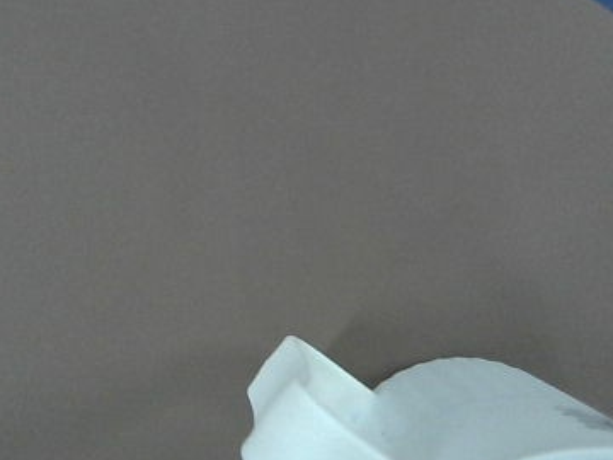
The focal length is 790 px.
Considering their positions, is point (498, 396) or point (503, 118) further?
point (503, 118)

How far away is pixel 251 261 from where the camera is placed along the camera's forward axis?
0.727 ft

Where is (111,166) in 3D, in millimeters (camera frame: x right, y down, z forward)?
(-55, -18, 219)

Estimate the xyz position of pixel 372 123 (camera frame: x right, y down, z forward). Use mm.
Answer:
(18, -30, 222)

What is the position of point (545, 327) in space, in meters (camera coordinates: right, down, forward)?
(0.067, 0.027, 0.226)

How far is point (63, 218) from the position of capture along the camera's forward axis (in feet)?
0.717

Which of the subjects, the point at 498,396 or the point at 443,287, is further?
the point at 443,287

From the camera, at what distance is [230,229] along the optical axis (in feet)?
0.725

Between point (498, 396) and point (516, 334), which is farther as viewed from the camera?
point (516, 334)

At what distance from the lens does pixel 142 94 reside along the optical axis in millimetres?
219

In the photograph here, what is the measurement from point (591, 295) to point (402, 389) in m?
0.062

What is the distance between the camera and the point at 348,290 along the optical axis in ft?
0.732

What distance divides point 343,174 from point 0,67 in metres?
0.101

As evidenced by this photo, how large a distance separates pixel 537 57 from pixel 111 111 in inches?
4.74

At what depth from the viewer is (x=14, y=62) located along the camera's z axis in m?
0.217

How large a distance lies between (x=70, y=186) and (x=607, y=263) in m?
0.152

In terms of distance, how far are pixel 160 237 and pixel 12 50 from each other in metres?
0.067

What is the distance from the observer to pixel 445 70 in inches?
8.78

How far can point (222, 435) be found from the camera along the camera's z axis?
222mm

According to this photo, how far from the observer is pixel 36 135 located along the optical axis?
0.218m
